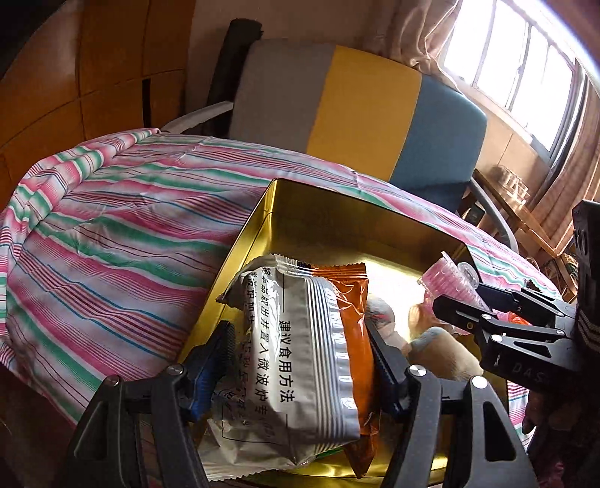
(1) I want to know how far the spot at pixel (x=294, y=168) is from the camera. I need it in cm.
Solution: 38.4 cm
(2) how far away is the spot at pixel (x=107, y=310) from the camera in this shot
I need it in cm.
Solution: 16.3 cm
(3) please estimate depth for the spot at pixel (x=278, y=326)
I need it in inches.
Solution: 3.6 in
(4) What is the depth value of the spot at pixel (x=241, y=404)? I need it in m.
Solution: 0.071 m
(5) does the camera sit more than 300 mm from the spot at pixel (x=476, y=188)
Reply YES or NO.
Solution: YES
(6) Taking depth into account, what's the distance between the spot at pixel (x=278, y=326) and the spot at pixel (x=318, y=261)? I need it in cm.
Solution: 16.3 cm
